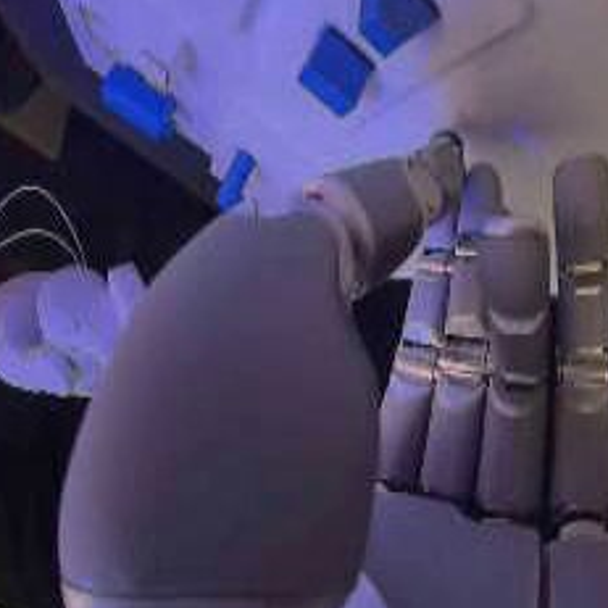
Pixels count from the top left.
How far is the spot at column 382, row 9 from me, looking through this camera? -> 7.6 cm
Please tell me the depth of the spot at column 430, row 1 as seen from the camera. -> 7.9 cm
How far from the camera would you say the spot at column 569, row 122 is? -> 9.1 cm
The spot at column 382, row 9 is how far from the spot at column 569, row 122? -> 7.1 cm
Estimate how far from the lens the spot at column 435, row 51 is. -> 9.4 cm
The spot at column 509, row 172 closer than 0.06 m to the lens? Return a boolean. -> false
